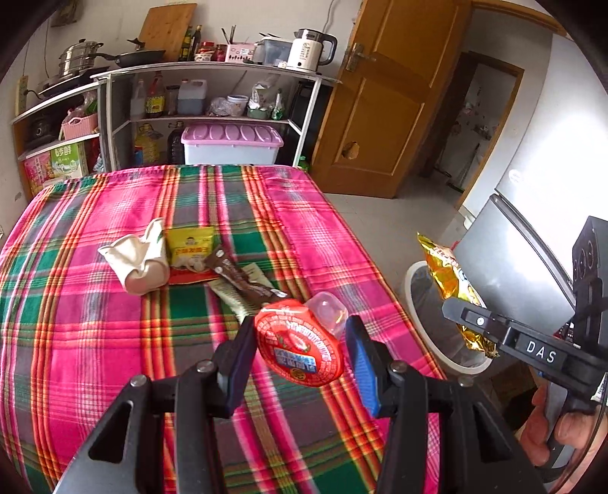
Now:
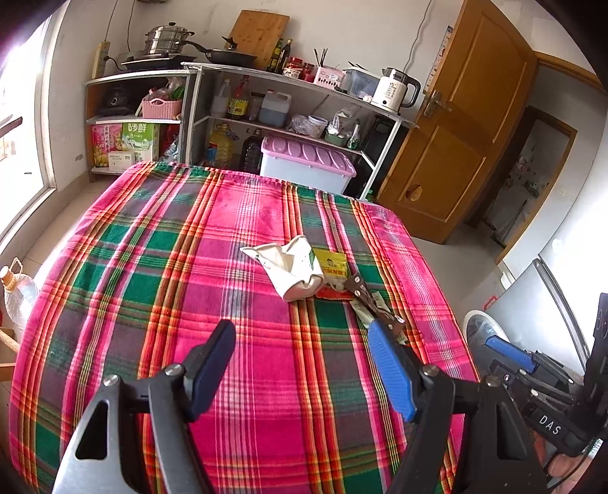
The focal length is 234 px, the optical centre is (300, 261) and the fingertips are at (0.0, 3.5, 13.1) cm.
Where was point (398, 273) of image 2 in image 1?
[291, 234]
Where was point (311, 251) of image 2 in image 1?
[160, 234]
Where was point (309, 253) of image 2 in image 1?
[159, 236]
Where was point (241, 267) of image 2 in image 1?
[102, 268]
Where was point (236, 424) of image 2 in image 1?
[91, 432]
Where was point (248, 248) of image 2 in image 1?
[105, 247]
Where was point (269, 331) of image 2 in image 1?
[119, 332]
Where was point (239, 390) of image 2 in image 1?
[93, 397]
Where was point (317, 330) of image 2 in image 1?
[169, 324]
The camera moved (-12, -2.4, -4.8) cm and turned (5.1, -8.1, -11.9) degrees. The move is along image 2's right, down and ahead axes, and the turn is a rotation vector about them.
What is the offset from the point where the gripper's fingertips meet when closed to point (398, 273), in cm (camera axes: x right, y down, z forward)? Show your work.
Match in image 1: (291, 234)
Lens distortion: too large to triangulate
Depth: about 34.9 cm
Right of the camera: about 15.5 cm
Down from the camera: about 1.9 cm
Offset = (right, down, depth) - fingertips = (15.5, 1.9, 34.9) - (0.0, 3.5, 13.1) = (15.5, -1.6, 21.8) cm
Is that point where the fingertips would close? no
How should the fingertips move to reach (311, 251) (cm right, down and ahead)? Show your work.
Match in image 1: (160, 234)
Lens distortion: too large to triangulate
Depth: about 27.7 cm
Right of the camera = (x - centre x) * depth / focal length = (311 - 300) * 27.7 / 234 = 1.3 cm
Down from the camera = (y - centre y) * depth / focal length = (251 - 261) * 27.7 / 234 = -1.2 cm
Offset = (right, down, depth) - fingertips = (1.3, -1.2, 27.7) - (0.0, 3.5, 13.1) = (1.3, -4.7, 14.6) cm
Is that point where the fingertips would close? no
